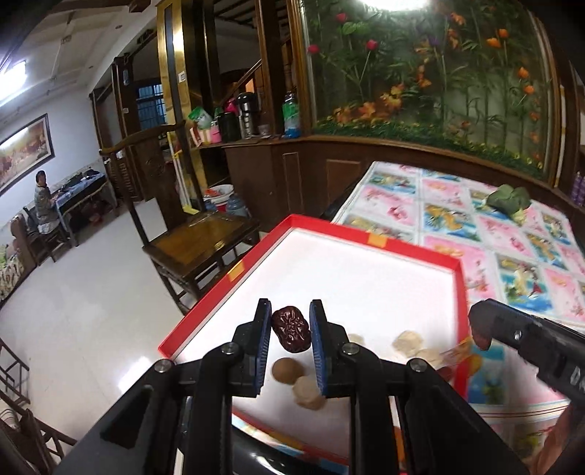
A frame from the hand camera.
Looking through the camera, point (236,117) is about 146 cm away.
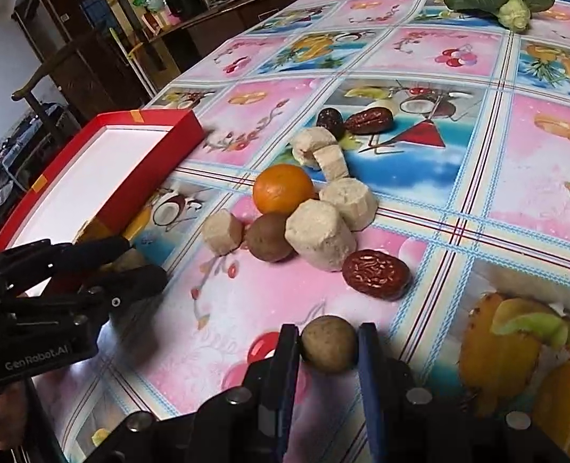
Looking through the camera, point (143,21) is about 162 cm away.
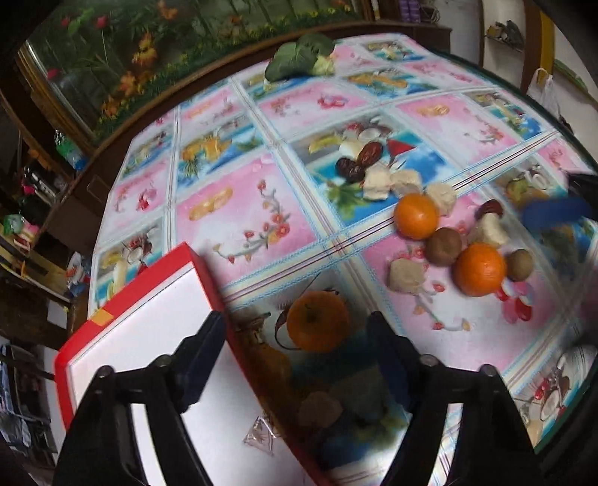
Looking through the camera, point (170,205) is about 24 cm away.
